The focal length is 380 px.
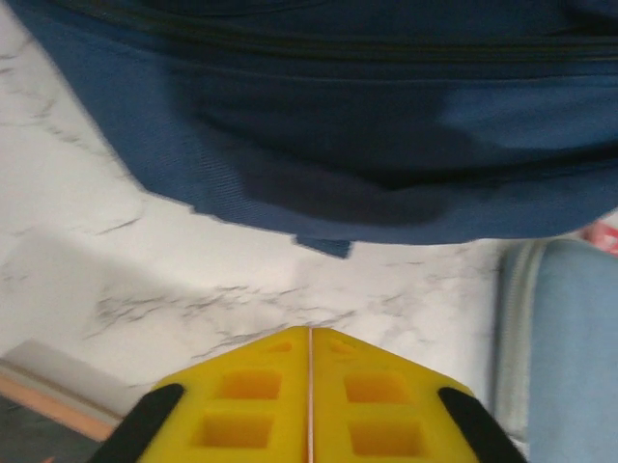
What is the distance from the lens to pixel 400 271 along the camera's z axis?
0.728 feet

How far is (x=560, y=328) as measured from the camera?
0.211 metres

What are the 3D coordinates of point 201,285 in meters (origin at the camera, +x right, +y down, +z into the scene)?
(-0.051, 0.027, 0.182)

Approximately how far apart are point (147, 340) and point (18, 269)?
0.199 feet

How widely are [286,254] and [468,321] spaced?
4.88 inches

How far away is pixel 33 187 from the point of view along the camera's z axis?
164 mm

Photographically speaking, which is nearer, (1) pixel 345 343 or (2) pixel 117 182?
(1) pixel 345 343

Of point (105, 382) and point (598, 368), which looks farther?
point (598, 368)

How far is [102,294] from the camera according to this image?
16.6 centimetres

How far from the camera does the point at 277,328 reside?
0.626 feet

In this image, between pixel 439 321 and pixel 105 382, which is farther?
pixel 439 321

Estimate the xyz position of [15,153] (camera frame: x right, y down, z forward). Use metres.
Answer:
(-0.128, -0.033, 0.164)

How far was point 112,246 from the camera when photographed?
0.561 ft

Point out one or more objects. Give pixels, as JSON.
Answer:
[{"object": "backpack", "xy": [367, 124]}]

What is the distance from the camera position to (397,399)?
0.069 metres

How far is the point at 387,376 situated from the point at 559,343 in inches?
7.51

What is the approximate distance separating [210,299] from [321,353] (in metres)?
0.117

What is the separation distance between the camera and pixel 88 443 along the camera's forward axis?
0.138 metres
